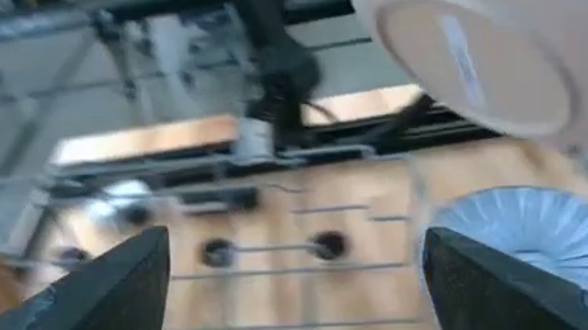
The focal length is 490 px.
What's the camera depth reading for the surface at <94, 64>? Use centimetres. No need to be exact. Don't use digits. three hundred eleven centimetres
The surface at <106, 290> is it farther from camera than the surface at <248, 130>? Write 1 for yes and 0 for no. 0
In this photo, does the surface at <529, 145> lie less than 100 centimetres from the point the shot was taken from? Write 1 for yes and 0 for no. 1
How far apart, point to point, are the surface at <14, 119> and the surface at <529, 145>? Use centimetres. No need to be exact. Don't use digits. two hundred seventy-six centimetres
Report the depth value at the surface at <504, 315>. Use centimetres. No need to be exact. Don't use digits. eight centimetres
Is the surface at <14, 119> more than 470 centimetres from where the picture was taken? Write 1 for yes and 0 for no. 0
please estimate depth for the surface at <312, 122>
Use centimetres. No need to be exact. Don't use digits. seventy-five centimetres
